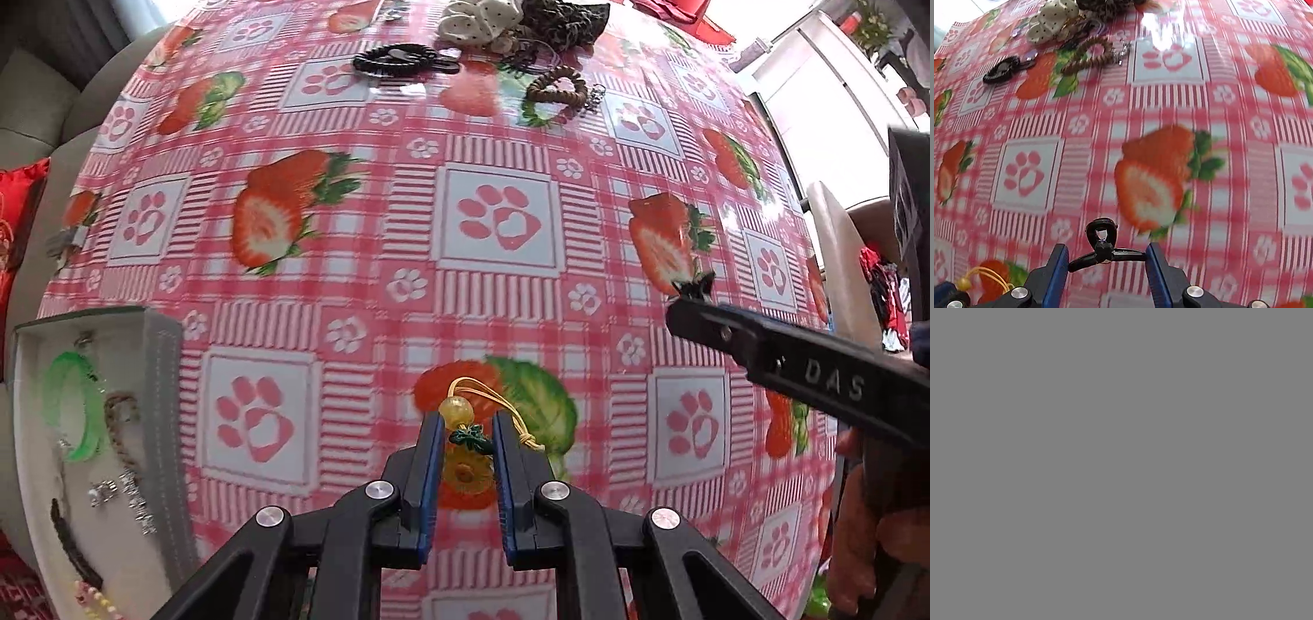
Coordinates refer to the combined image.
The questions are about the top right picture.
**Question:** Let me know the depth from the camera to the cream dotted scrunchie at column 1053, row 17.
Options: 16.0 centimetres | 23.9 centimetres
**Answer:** 23.9 centimetres

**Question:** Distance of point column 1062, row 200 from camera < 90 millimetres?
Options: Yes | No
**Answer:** No

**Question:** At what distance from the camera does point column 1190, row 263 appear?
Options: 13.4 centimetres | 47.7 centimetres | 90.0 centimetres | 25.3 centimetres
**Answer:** 13.4 centimetres

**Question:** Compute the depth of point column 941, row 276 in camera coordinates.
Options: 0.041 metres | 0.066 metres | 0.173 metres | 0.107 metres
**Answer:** 0.173 metres

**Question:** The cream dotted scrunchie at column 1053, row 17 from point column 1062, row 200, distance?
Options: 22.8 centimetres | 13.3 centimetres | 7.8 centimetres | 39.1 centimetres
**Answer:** 22.8 centimetres

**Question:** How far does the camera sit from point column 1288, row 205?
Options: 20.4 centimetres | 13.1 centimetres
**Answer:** 13.1 centimetres

